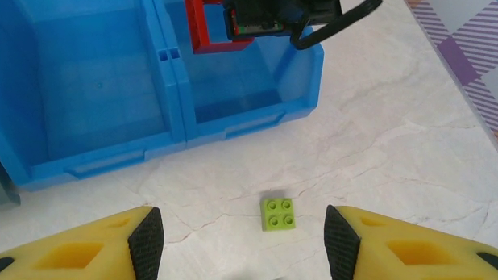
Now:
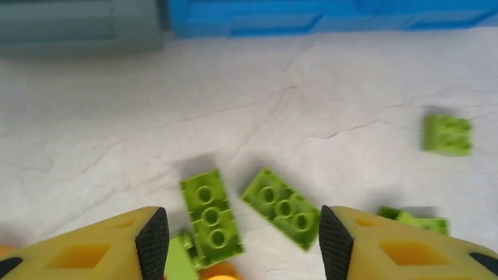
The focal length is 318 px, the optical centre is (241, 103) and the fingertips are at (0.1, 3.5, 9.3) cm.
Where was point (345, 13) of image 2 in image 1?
[163, 144]
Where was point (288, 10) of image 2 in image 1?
[116, 153]
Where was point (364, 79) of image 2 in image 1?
[207, 182]
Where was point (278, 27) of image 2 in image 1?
[116, 163]
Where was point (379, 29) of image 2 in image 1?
[204, 143]
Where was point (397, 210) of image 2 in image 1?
out of view
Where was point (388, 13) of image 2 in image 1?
[198, 135]
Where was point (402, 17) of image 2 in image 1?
[212, 135]
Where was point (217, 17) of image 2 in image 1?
[57, 172]
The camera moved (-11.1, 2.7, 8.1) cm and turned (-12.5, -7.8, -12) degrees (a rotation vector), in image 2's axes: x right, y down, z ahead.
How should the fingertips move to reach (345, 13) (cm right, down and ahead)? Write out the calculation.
Same point in image 1: (163, 144)
Lens distortion: small
With the camera's turn undone = (163, 144) rotated by (12.5, 7.8, 12) degrees = (208, 62)
Disparity in x = 208 − 345 = -137 px
Pixels from centre = 208 − 241 = -33 px
Depth = (focal length × move right − pixels from centre × move ahead) ÷ disparity = (318 × (-11.1) − (-33) × 8.1) ÷ (-137) = (-3529.8 − (-267.3)) ÷ (-137) = -3262.5 ÷ (-137) = 23.8 cm
Right of the camera = (x − centre x) × depth ÷ focal length = (345 − 241) × 23.8 ÷ 318 = 7.8 cm
Down from the camera = (y − centre y) × depth ÷ focal length = (13 − 103) × 23.8 ÷ 318 = -6.7 cm
Offset = (right, down, depth) − fingertips = (7.8, -6.7, 23.8) − (0.1, 3.5, 9.3) = (7.7, -10.2, 14.5) cm
Would the fingertips close on that exact spot? no
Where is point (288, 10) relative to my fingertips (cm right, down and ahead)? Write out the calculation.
Same point in image 1: (116, 153)
Lens distortion: small
With the camera's turn undone = (116, 153) rotated by (12.5, 7.8, 12) degrees = (164, 62)
Disparity in x = 164 − 288 = -124 px
Pixels from centre = 164 − 241 = -77 px
Depth = (focal length × move right − pixels from centre × move ahead) ÷ disparity = (318 × (-11.1) − (-77) × 8.1) ÷ (-124) = (-3529.8 − (-623.7)) ÷ (-124) = -2906.1 ÷ (-124) = 23.4 cm
Right of the camera = (x − centre x) × depth ÷ focal length = (288 − 241) × 23.4 ÷ 318 = 3.5 cm
Down from the camera = (y − centre y) × depth ÷ focal length = (10 − 103) × 23.4 ÷ 318 = -6.8 cm
Offset = (right, down, depth) − fingertips = (3.5, -6.8, 23.4) − (0.1, 3.5, 9.3) = (3.4, -10.3, 14.1) cm
Would the fingertips close on that exact spot? no
